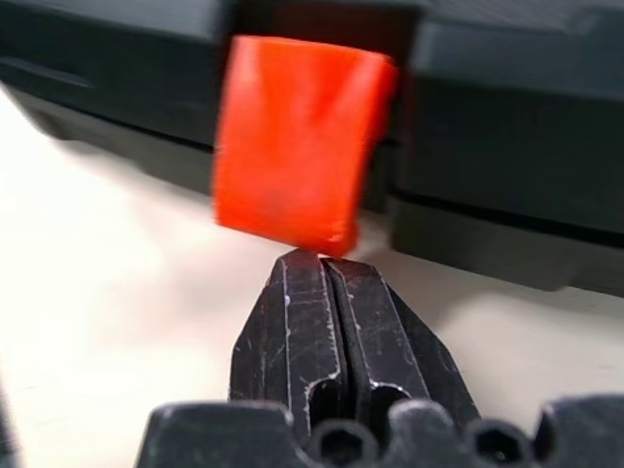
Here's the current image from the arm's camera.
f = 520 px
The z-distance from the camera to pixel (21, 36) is 4 inches.
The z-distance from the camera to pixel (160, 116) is 4 inches.
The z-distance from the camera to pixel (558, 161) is 3 inches.
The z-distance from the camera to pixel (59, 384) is 5 inches.
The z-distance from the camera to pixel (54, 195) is 6 inches.
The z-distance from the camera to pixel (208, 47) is 4 inches.
